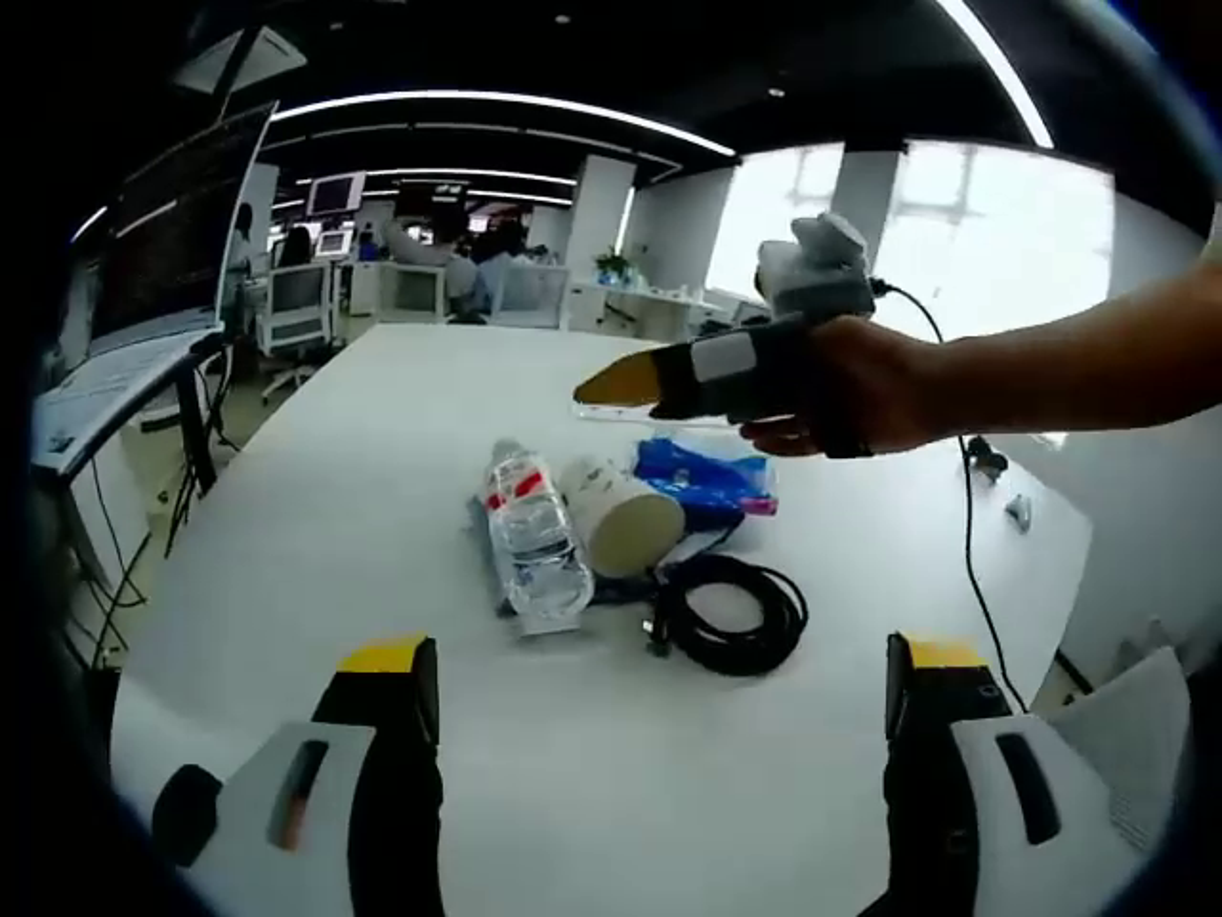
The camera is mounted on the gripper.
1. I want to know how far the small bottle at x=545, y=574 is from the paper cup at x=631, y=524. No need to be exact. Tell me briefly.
Roughly 6 cm.
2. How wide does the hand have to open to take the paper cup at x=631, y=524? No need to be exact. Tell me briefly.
I'd say 6 cm.
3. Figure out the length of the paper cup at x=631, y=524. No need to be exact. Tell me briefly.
close to 8 cm
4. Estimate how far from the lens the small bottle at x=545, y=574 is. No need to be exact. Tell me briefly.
The camera is 24 cm from the small bottle at x=545, y=574.
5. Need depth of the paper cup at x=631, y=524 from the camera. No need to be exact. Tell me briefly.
Estimated at 26 cm.
